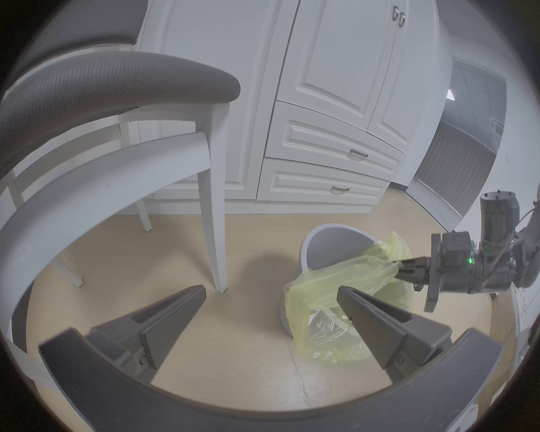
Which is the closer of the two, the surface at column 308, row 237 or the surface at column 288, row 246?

the surface at column 308, row 237

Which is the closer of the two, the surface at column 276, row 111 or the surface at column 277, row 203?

the surface at column 276, row 111

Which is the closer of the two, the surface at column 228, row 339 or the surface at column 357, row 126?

the surface at column 228, row 339

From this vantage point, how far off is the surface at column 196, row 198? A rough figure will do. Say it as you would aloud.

fifty-one centimetres

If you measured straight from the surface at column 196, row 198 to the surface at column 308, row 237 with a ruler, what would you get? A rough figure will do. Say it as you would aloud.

forty-five centimetres

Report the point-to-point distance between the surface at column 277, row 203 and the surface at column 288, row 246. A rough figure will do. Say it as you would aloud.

twenty centimetres

